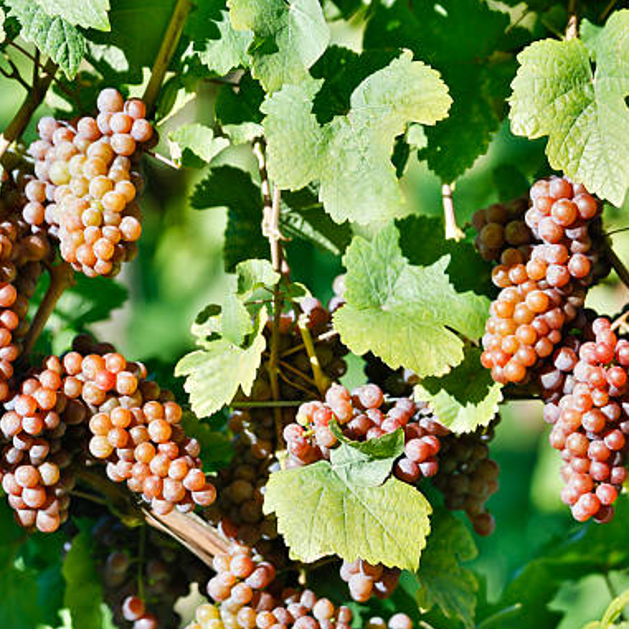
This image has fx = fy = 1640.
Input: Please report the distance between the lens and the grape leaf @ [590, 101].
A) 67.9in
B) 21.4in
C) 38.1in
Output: C
